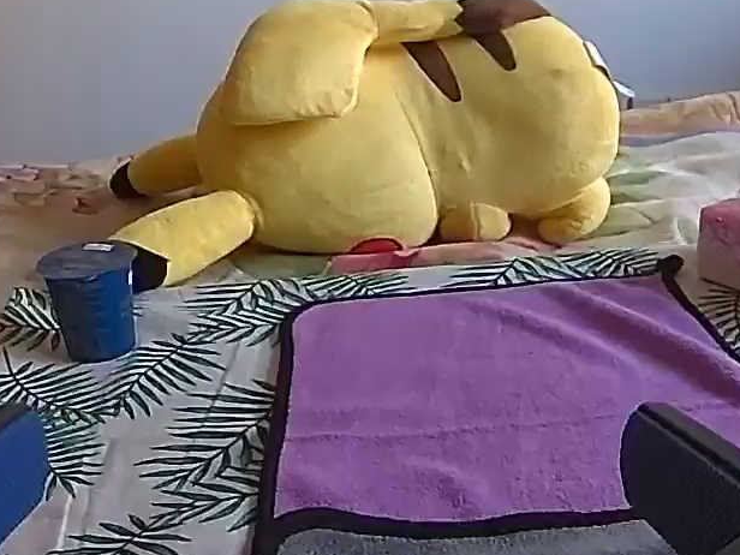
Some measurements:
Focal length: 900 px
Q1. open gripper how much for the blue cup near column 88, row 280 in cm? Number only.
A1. 5.3

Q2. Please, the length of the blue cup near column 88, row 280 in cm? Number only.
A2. 7.8

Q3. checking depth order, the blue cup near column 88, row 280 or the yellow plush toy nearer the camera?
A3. blue cup

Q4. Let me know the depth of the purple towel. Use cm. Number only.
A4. 43.2

